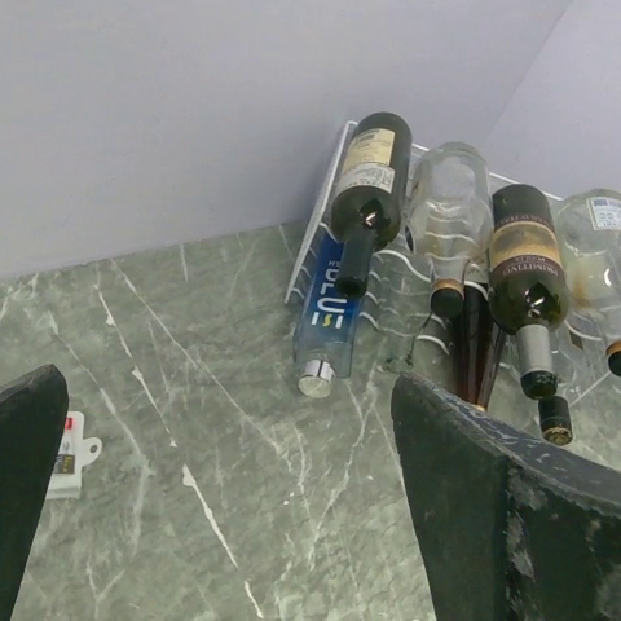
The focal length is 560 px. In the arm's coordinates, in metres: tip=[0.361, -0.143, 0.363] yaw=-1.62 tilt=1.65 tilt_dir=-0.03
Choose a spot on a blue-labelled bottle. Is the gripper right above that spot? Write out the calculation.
Blue-labelled bottle: pixel (325, 330)
Where the gripper would land: below the image
Error right in the image ≈ 0.145 m
Error up in the image ≈ 0.286 m
Image right, in the arm's axes = (cos(yaw), sin(yaw)) = (cos(-1.62), sin(-1.62)) = (-0.049, -0.999)
Image up, in the arm's axes = (-sin(yaw), cos(yaw)) = (0.999, -0.049)
Move = error right · image right + error up · image up = 0.145 · (-0.049, -0.999) + 0.286 · (0.999, -0.049) = (0.279, -0.159) m
New position = tip + move = (0.361, -0.143) + (0.279, -0.159) = (0.640, -0.302) m
Distance to move = √(0.279² + (-0.159)²) = 0.321 m
Lined up (within 0.02 m)? 0.321 ≥ 0.02, so no
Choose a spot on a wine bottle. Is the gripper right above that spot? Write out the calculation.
Wine bottle: pixel (370, 186)
Where the gripper would land: below the image
Error right in the image ≈ 0.163 m
Error up in the image ≈ 0.385 m
Image right, in the arm's axes = (cos(yaw), sin(yaw)) = (cos(-1.62), sin(-1.62)) = (-0.049, -0.999)
Image up, in the arm's axes = (-sin(yaw), cos(yaw)) = (0.999, -0.049)
Move = error right · image right + error up · image up = 0.163 · (-0.049, -0.999) + 0.385 · (0.999, -0.049) = (0.377, -0.182) m
New position = tip + move = (0.361, -0.143) + (0.377, -0.182) = (0.738, -0.325) m
Distance to move = √(0.377² + (-0.182)²) = 0.419 m
Lined up (within 0.02 m)? 0.419 ≥ 0.02, so no
